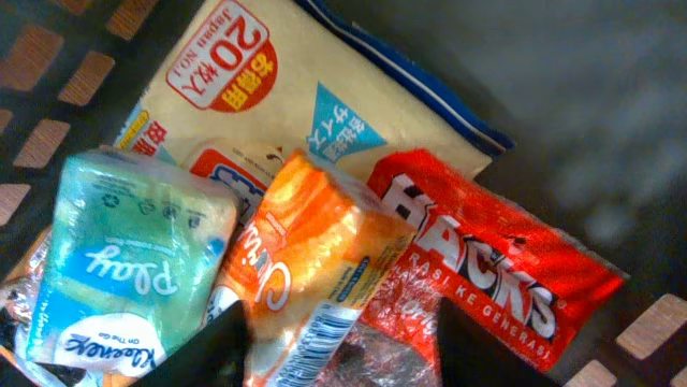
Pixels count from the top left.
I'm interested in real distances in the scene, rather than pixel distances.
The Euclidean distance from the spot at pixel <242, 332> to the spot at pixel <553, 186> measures 133 millimeters.
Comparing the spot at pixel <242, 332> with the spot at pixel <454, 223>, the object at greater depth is the spot at pixel <454, 223>.
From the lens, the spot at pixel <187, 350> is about 66 millimeters away.
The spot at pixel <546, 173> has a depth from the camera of 145 millimeters.
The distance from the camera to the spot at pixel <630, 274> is 141 millimeters.
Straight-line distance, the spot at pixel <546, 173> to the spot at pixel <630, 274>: 53 millimeters.
